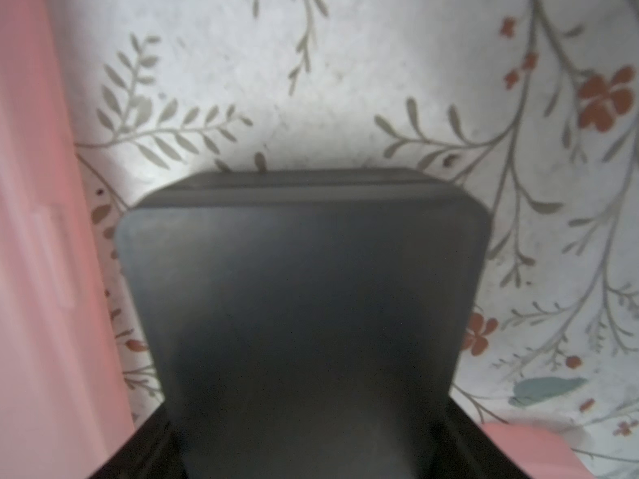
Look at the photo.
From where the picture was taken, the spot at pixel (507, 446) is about 123 millimeters away.
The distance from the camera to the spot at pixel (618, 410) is 133 millimeters.
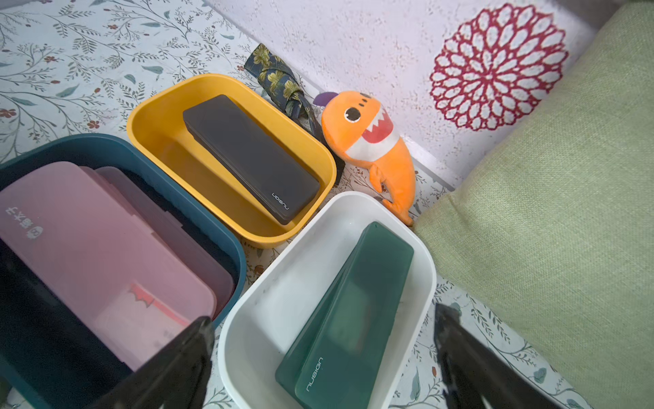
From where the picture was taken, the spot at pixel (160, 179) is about 254 millimeters away.
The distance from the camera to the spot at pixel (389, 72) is 439 millimeters.
